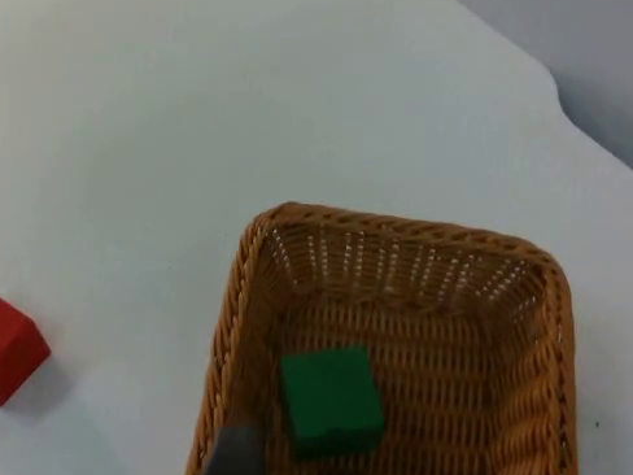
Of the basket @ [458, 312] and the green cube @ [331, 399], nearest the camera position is the green cube.
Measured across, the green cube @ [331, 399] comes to 0.050 m.
